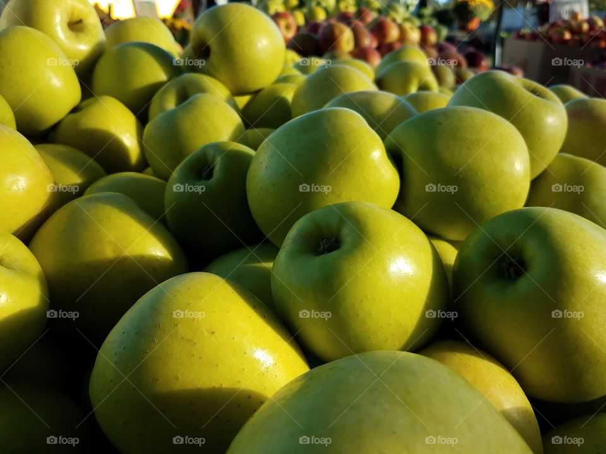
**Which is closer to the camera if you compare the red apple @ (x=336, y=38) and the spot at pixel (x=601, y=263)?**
spot at pixel (x=601, y=263)

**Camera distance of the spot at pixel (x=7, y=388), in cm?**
83.4

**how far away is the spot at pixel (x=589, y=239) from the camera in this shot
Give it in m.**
0.823

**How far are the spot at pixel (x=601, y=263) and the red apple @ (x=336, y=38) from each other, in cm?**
99.0

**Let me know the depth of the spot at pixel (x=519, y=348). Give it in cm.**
82.6

